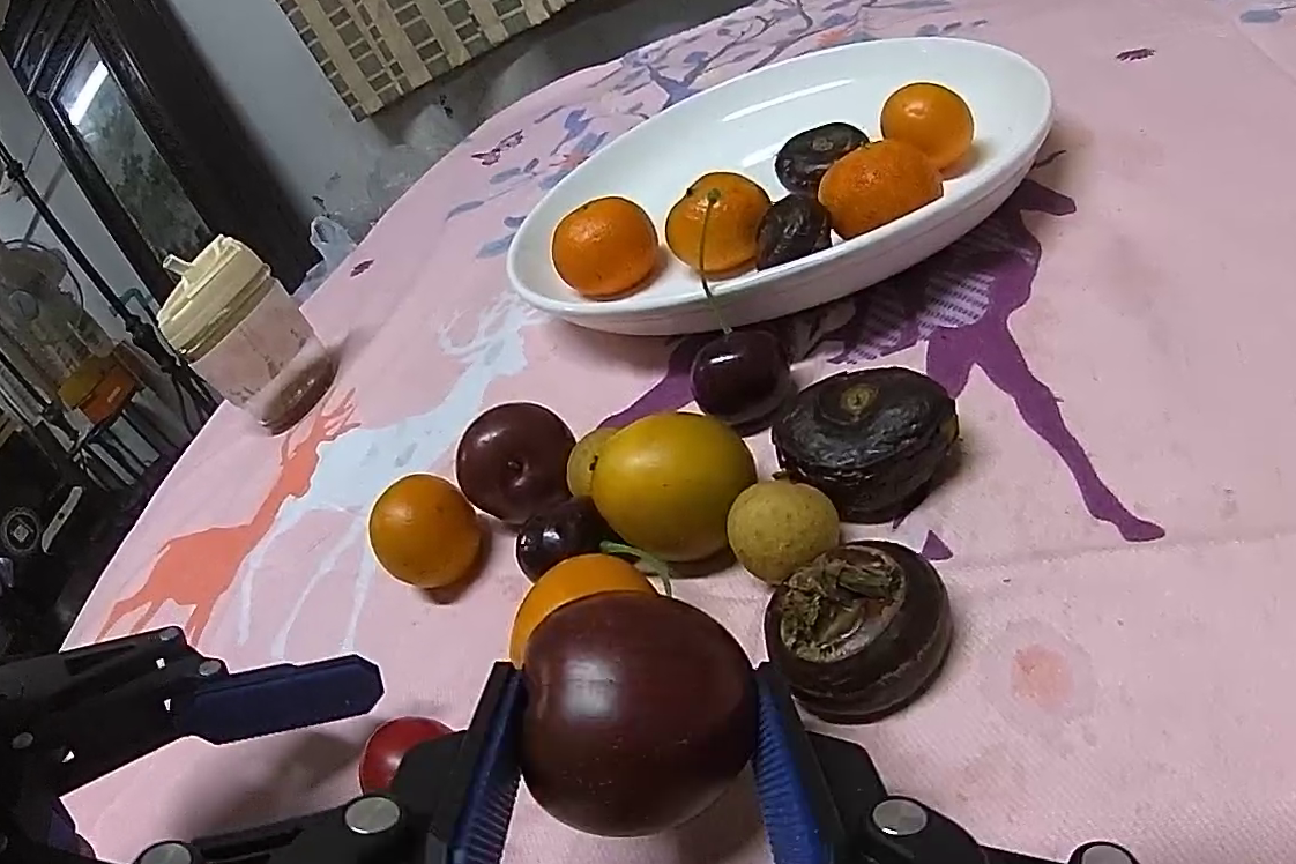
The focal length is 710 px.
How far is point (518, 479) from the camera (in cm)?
21.1
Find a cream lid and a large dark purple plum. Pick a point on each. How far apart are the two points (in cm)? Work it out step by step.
Cream lid: at (217, 287), depth ≈ 36.3 cm
Large dark purple plum: at (634, 727), depth ≈ 9.9 cm
Difference in the image plane ≈ 30.2 cm
Depth difference = 36.3 − 9.9 = 26.4 cm
Distance = √(difference in the image plane² + depth difference²) = √(30.2² + 26.4²) = 40.1 cm
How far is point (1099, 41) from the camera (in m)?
0.286
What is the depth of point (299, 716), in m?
0.173
